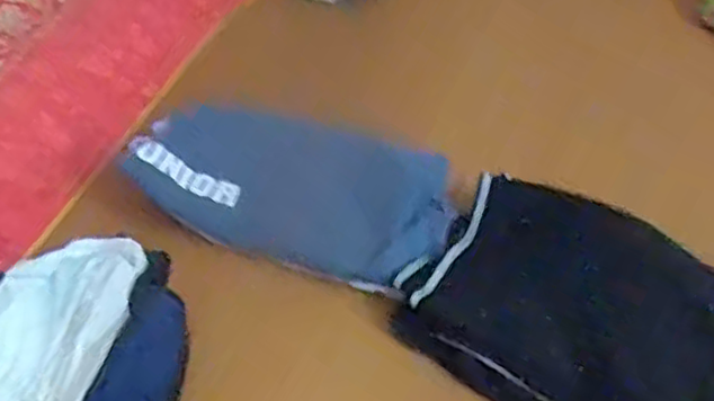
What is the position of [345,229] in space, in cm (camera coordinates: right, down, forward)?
(-1.4, 3.5, 90.8)

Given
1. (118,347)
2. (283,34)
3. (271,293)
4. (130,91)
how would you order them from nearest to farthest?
(118,347) → (271,293) → (130,91) → (283,34)

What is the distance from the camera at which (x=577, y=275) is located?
0.846m

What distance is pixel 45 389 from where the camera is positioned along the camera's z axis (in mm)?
793

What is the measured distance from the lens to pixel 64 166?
1.001 metres

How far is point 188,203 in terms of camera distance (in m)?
0.945

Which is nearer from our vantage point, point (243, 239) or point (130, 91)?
point (243, 239)

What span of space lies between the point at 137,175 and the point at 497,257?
44.4 centimetres

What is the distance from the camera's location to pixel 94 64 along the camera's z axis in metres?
1.032

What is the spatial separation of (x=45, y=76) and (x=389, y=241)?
0.513 meters

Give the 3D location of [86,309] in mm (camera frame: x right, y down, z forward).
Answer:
(-306, 123, 846)

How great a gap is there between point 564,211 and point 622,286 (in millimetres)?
114

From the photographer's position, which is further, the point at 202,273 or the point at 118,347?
the point at 202,273

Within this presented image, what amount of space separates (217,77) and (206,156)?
23.7cm

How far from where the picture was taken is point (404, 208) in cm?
89.4

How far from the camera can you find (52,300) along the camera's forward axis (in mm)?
849

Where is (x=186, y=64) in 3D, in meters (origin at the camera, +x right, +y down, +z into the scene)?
(-0.257, -0.205, 1.128)

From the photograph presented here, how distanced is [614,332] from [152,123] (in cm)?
67.1

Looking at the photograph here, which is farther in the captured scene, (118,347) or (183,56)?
(183,56)

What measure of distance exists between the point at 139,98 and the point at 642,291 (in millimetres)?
714

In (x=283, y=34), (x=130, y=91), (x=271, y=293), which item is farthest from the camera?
(x=283, y=34)

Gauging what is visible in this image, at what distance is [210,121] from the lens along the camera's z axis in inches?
37.84

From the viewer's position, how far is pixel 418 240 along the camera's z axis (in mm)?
890
